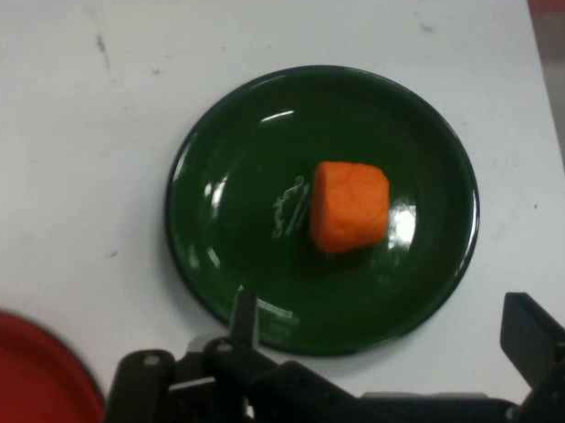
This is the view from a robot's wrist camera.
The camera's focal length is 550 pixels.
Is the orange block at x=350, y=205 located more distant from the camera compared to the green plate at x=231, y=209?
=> No.
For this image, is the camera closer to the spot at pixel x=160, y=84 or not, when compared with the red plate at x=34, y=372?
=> No.
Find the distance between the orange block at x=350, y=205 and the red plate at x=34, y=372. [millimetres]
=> 236
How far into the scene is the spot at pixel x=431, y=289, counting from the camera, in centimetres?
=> 38.2
